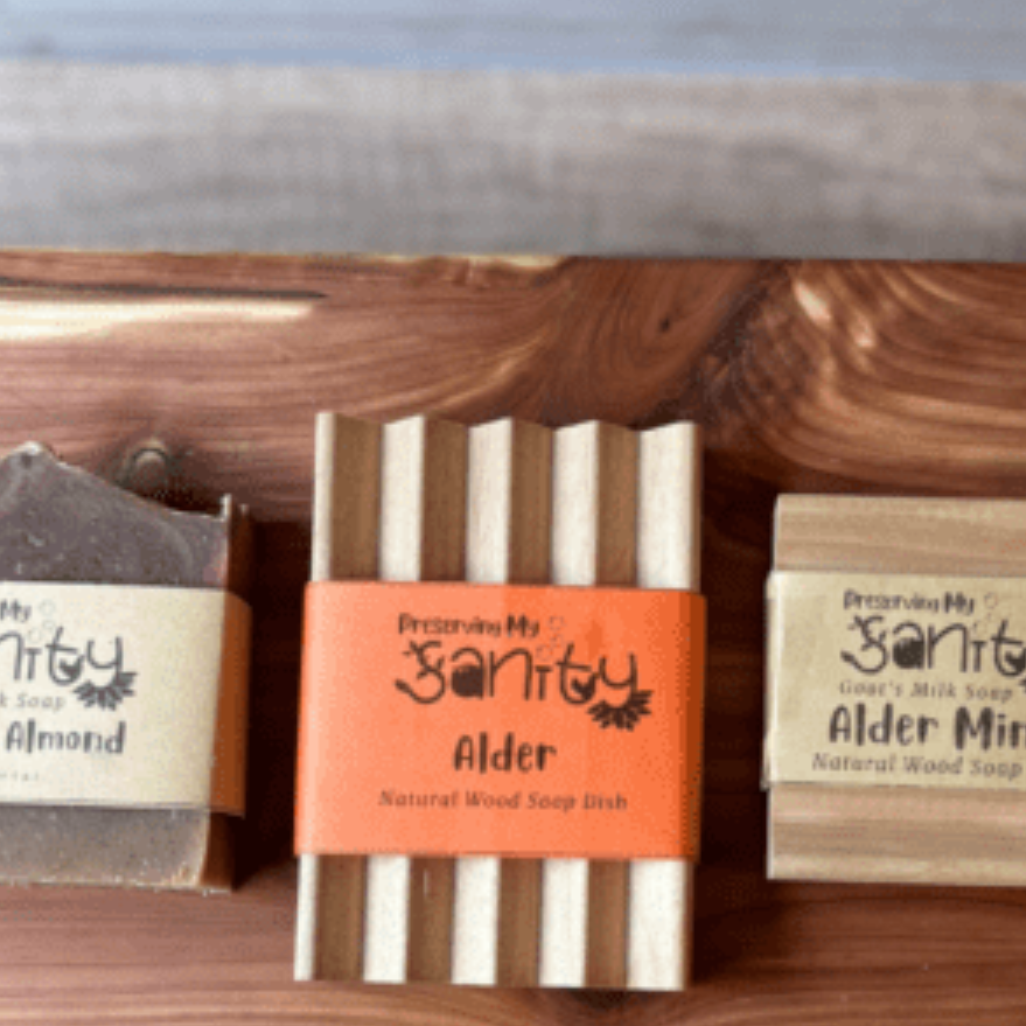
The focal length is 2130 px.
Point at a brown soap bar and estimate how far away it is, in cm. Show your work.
Location: (33, 548)
Endpoints: (29, 880), (40, 446)
Apparent span = sqrt((40 - 29)^2 + (880 - 446)^2) = 434 px
Physical span ≈ 8.5 cm
Distance = focal length * physical span / apparent span = 2130 * 8.5 / 434 = 41.7 cm
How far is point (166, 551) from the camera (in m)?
0.417
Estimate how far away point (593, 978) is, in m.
0.414
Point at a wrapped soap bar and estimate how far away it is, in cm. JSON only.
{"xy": [36, 684], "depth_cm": 41.1}
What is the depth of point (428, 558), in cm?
42.1
